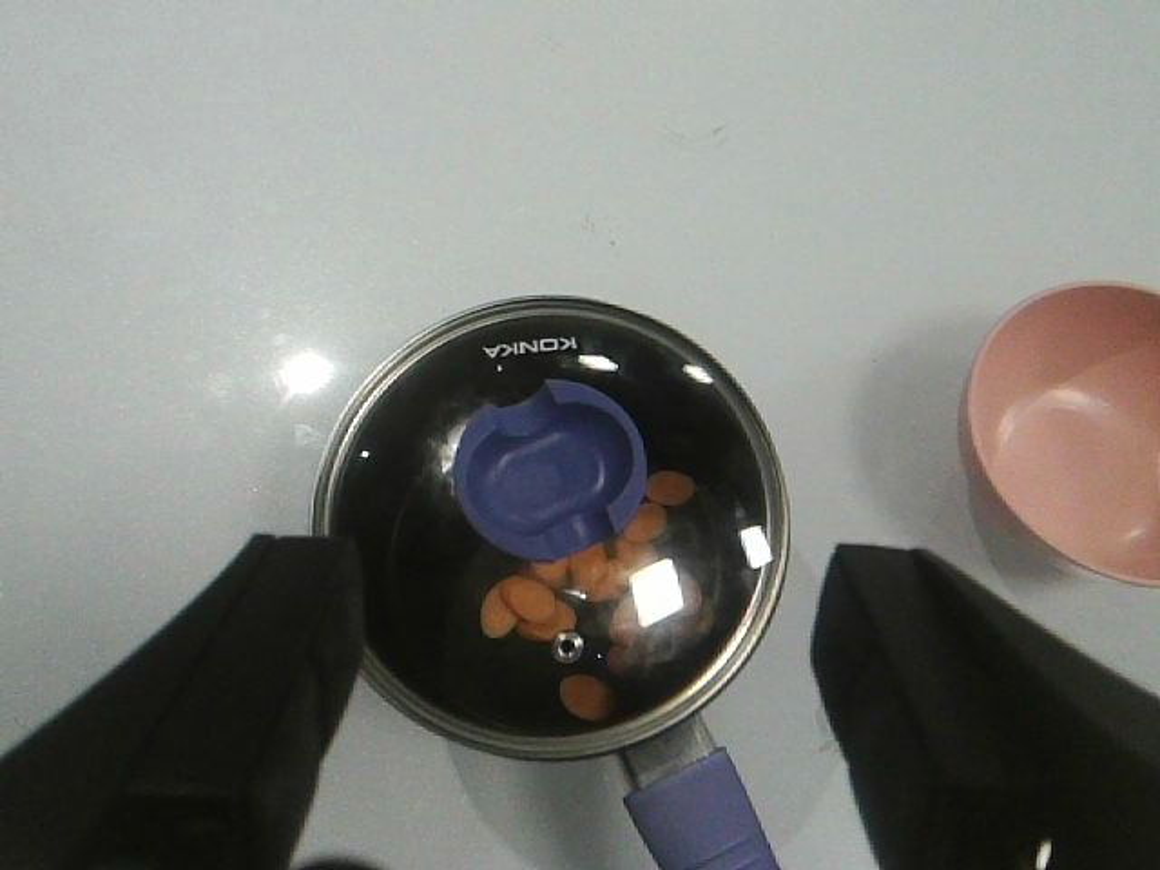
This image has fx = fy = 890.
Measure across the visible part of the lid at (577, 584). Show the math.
True span ≈ 17.3 cm
Edge pixels: (479, 308), (634, 742)
Apparent span = √((634 − 479)² + (742 − 308)²) = 461 px
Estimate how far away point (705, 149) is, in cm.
49.0
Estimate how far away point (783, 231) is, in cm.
47.1
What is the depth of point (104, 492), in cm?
41.6
